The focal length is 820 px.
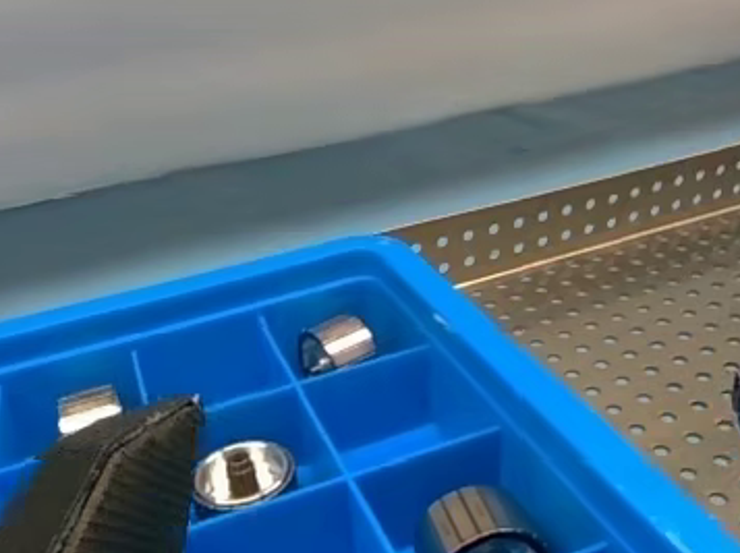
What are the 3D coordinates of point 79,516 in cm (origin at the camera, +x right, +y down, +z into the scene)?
(-2.5, 2.1, 7.1)

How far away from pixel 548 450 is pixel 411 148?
476mm

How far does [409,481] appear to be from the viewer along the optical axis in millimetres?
261

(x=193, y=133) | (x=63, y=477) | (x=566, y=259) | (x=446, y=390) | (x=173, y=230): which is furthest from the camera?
(x=193, y=133)

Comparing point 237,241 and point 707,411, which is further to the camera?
point 237,241

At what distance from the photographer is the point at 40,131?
63.2cm

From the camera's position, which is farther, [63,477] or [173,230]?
[173,230]

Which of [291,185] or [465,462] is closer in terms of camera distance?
[465,462]

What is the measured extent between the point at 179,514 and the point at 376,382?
22.1 centimetres

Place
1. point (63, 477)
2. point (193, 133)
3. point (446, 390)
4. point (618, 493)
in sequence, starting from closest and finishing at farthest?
point (63, 477), point (618, 493), point (446, 390), point (193, 133)

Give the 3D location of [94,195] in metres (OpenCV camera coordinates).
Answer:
(-0.220, -0.064, 0.658)

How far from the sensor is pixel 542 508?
0.801 ft

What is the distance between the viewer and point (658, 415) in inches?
12.83

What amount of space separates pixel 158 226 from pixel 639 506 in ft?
1.474

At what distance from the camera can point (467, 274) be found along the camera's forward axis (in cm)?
45.6

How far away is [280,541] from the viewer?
0.252 m

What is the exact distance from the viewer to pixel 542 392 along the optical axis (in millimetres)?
250

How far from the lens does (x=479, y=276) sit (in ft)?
1.505

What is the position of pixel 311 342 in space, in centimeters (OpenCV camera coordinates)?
(-2.4, 2.8, 34.4)

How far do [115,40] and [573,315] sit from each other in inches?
16.51

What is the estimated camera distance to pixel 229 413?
0.298 meters

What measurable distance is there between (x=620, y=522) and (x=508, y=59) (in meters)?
0.622

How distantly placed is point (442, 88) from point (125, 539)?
70.7 cm
